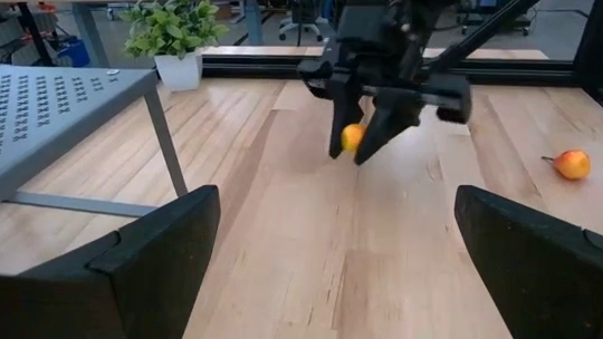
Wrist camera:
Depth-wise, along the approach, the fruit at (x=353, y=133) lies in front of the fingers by 9.1in.
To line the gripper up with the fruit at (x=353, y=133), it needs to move 1.3in right.
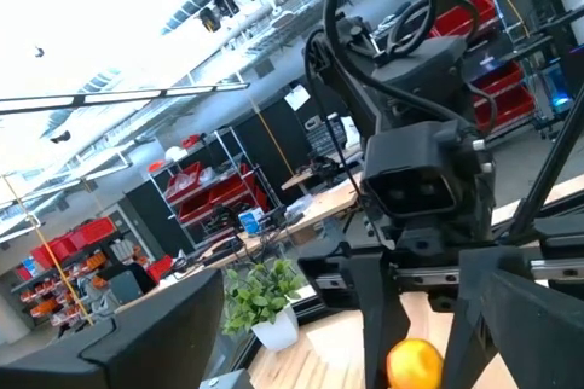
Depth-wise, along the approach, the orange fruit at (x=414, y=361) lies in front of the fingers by 2.0in.
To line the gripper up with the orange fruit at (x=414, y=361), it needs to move 1.3in right.
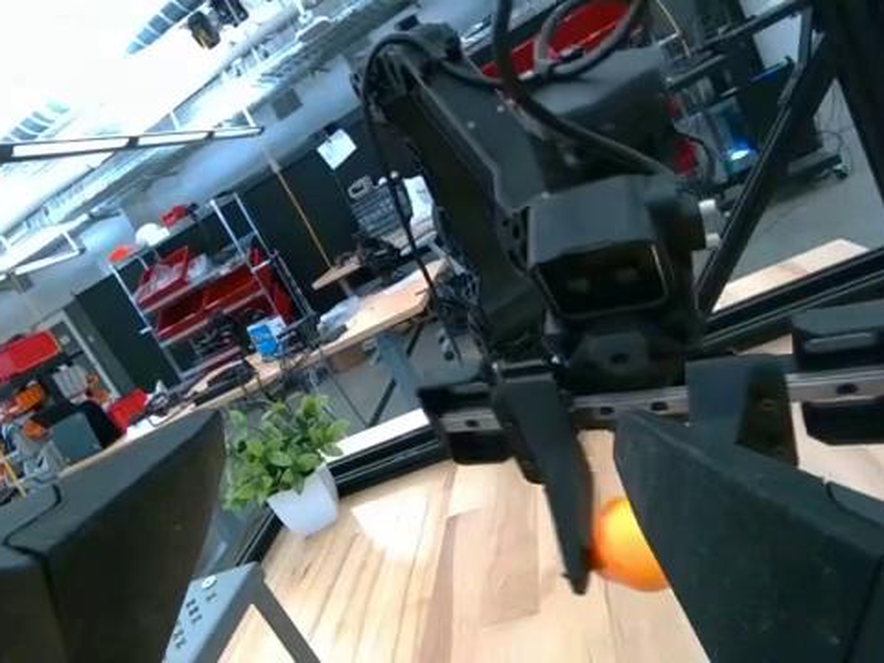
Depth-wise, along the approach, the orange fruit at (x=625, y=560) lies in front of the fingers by 2.0in.
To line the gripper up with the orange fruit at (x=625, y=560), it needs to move 2.7in right.
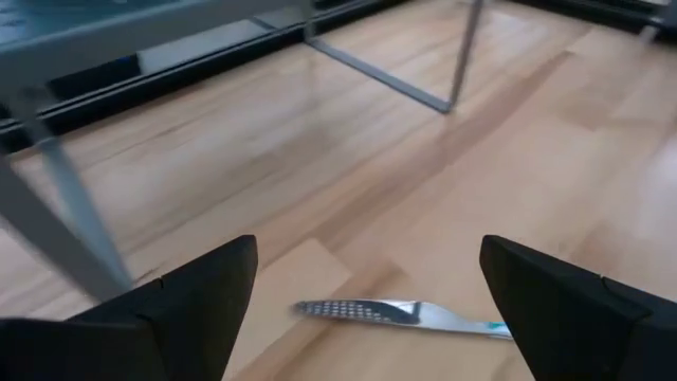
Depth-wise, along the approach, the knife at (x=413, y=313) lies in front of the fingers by 2.8in.
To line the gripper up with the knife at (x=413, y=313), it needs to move 1.3in right.
